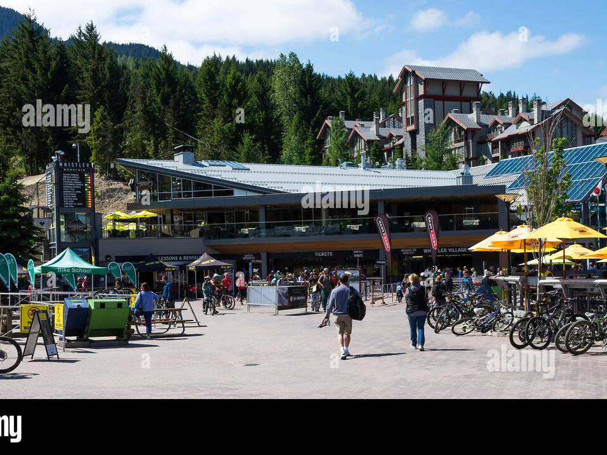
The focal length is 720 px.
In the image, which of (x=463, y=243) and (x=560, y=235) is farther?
(x=463, y=243)

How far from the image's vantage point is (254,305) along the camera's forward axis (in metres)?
28.6

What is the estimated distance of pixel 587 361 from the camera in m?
11.9

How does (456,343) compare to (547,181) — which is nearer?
(456,343)

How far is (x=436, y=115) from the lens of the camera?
7750 cm

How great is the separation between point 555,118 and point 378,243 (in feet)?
49.0

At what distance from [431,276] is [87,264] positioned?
14.4 meters

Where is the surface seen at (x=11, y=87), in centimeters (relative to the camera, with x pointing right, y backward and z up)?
(-3213, -8081, 1539)

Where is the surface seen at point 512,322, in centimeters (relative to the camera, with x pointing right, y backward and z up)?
(492, -1680, -225)

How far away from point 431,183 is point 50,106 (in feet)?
143

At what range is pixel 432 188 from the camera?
46364 millimetres

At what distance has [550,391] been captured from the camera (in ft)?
29.8

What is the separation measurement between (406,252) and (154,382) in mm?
37074

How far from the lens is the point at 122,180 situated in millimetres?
80459

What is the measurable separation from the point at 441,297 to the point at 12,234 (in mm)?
29555

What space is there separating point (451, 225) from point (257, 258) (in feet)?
42.7

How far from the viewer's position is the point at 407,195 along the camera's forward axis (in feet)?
153

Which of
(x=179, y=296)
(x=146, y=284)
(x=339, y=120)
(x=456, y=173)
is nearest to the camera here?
(x=146, y=284)

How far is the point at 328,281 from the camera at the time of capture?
27938 millimetres

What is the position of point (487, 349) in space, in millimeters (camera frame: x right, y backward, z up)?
(3687, -14281, -2448)

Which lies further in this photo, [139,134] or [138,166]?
[139,134]

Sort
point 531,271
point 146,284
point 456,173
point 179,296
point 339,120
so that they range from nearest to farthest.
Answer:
point 146,284, point 531,271, point 179,296, point 456,173, point 339,120

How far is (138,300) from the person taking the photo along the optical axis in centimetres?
1950
